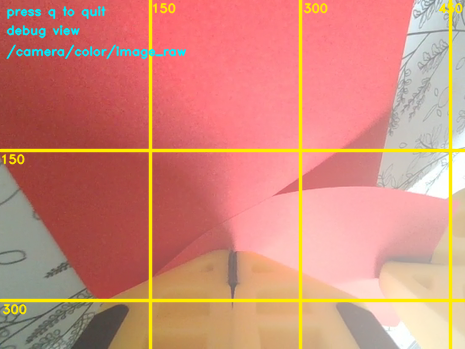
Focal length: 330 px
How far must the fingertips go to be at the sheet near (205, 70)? 2.2 in
